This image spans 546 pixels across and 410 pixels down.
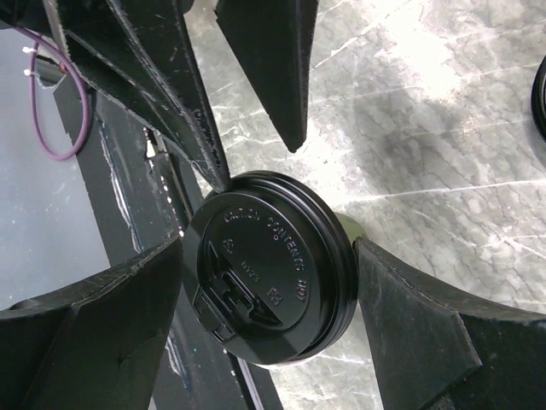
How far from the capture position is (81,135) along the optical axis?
1.315ft

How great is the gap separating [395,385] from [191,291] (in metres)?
0.104

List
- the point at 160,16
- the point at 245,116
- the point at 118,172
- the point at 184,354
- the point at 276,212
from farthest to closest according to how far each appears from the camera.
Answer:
1. the point at 118,172
2. the point at 184,354
3. the point at 245,116
4. the point at 276,212
5. the point at 160,16

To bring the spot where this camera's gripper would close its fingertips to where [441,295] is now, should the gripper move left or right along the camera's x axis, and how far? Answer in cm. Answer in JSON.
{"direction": "right", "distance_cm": 4.5}

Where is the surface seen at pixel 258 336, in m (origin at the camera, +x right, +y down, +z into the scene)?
(-0.009, 0.060, 0.150)

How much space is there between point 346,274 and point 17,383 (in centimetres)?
10.7

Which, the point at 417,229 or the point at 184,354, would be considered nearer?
the point at 417,229

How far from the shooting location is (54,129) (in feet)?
1.455

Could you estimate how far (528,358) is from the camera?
4.9 cm

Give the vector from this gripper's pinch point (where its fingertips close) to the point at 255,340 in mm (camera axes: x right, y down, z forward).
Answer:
(-5, 43, 0)

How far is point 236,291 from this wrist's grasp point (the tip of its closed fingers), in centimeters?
2.7

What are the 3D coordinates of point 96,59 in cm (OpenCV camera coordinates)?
(-7.3, -5.7, 13.3)

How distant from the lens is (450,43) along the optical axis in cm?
23.0

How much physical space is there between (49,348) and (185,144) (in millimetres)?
92

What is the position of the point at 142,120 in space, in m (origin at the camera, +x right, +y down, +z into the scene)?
(-0.058, -0.035, 0.141)

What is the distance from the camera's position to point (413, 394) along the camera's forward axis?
8.3 centimetres

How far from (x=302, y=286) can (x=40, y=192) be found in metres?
0.473

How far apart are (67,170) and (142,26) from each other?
0.413 metres

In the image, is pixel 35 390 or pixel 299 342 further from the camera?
pixel 299 342

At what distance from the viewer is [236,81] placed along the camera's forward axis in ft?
1.026

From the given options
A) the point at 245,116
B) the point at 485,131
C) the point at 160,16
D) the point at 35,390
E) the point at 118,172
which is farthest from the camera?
the point at 118,172

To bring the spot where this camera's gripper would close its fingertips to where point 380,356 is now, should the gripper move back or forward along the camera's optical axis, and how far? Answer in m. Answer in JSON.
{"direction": "back", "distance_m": 0.039}

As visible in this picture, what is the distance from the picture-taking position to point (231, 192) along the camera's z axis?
0.144m

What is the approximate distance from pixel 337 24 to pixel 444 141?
0.415ft

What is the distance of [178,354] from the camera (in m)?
0.339

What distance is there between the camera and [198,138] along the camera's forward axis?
12.5cm
